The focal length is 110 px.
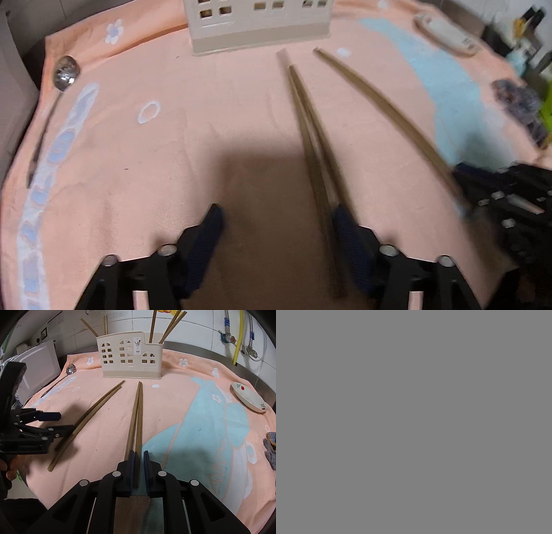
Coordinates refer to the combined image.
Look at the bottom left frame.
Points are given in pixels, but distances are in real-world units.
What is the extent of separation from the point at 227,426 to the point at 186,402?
10.2 cm

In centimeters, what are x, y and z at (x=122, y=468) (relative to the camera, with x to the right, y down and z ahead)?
(-1.3, 3.5, 8.6)

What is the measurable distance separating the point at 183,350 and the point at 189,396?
0.242m

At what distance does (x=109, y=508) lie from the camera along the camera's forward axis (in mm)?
43

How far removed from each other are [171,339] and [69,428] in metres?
0.455

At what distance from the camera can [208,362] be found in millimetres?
291

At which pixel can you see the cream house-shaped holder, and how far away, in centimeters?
(130, 360), 25.2 centimeters

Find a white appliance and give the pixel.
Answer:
[39, 361]

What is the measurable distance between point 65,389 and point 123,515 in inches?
15.24

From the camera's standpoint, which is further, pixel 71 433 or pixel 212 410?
pixel 212 410

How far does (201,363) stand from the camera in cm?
30.6

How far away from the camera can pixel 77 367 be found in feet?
1.384

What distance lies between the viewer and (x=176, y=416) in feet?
0.573

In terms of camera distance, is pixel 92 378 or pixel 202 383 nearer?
pixel 202 383

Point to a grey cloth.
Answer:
(270, 447)

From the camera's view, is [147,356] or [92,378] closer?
[147,356]

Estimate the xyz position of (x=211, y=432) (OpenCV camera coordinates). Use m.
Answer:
(0.125, 0.008, 0.148)

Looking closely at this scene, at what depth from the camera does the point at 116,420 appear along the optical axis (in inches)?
6.77

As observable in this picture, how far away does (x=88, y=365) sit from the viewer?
41.0 cm

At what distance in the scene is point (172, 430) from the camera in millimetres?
155
